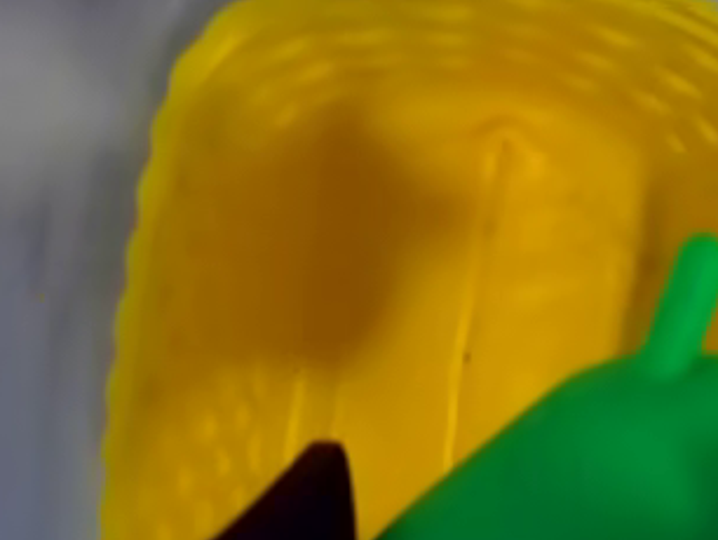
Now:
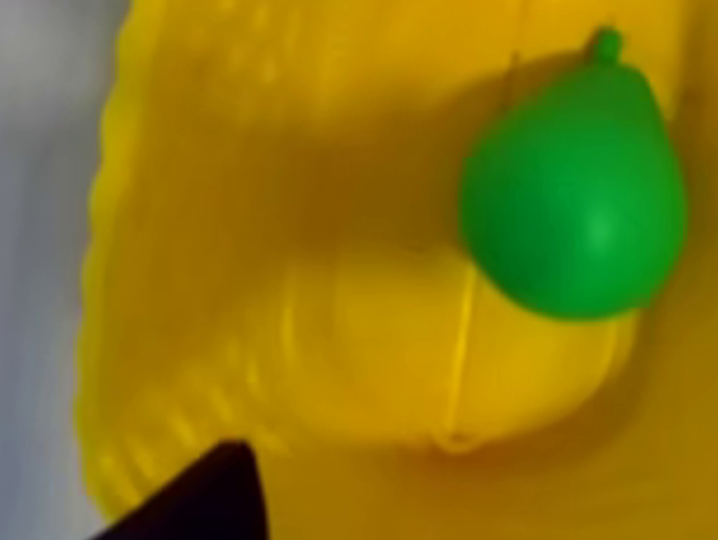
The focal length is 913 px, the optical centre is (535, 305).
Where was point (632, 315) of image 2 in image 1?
hidden
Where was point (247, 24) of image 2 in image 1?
[244, 210]
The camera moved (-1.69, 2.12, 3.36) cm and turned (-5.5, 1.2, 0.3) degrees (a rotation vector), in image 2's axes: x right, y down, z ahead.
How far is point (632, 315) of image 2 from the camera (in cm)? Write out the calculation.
Match in image 1: hidden, so can't triangulate
Depth ≈ 30.4 cm
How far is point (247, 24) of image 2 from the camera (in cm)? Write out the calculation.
Match in image 1: (244, 210)
Lens distortion: too large to triangulate
Depth ≈ 22.6 cm
